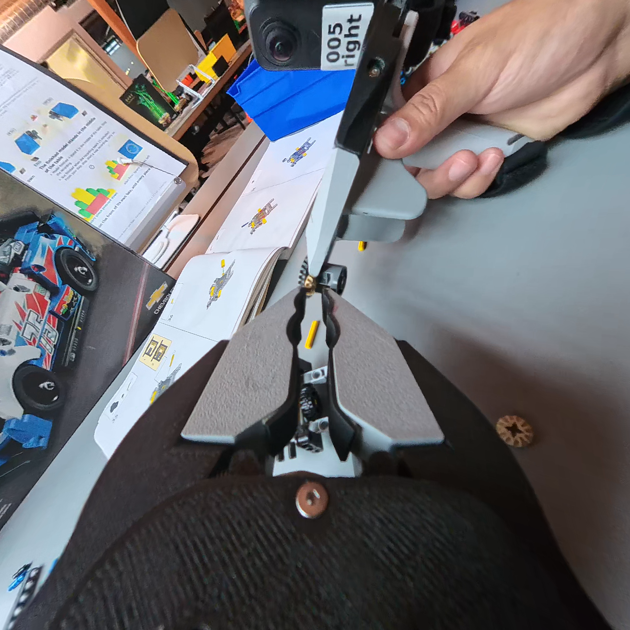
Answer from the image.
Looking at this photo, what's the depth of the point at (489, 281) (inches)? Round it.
6in
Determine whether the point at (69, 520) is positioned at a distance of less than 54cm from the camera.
Yes
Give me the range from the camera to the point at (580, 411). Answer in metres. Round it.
0.11m
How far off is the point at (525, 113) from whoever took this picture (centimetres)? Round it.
15cm
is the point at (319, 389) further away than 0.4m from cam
No
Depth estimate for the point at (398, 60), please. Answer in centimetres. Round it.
14cm
